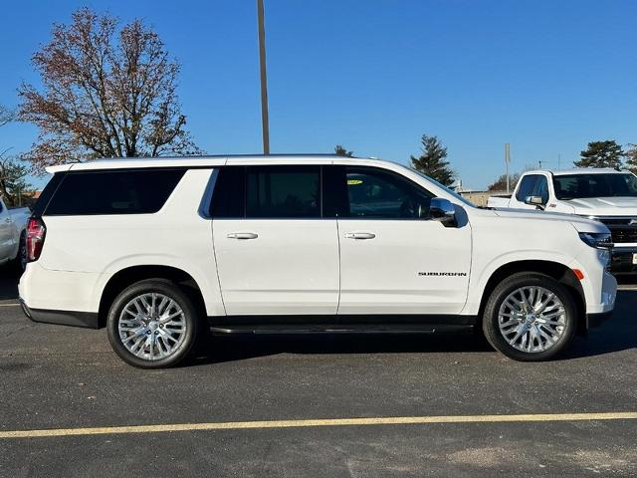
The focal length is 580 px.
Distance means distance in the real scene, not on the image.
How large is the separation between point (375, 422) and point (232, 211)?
87.9 inches

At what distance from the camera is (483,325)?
5336mm

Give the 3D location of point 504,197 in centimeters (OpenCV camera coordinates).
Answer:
(450, -100, 1416)

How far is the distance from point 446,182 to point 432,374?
68106mm

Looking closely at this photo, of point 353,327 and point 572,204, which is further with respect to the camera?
point 572,204

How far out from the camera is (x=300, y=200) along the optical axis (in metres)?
5.25

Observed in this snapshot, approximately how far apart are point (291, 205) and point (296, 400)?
5.61ft

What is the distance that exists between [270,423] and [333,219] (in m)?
1.88

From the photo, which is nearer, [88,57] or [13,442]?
[13,442]

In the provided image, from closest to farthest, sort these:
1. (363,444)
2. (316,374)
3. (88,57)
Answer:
(363,444) < (316,374) < (88,57)

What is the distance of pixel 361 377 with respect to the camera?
5.02 metres

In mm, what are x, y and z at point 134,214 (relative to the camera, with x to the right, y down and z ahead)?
(-1635, -217, 5203)

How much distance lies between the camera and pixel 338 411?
4277mm

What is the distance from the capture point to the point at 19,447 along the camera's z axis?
3.72m

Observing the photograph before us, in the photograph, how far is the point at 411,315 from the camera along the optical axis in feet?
17.1

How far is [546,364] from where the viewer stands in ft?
17.4

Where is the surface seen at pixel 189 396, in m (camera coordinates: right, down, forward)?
(-1.02, 1.25, 4.63)

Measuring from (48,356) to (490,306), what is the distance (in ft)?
14.2

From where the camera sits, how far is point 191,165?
17.5 ft

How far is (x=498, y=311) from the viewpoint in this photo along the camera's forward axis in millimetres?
5234

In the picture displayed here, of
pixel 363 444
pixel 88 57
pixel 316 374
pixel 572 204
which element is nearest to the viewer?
pixel 363 444

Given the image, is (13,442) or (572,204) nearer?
(13,442)

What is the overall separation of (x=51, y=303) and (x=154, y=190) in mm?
1365
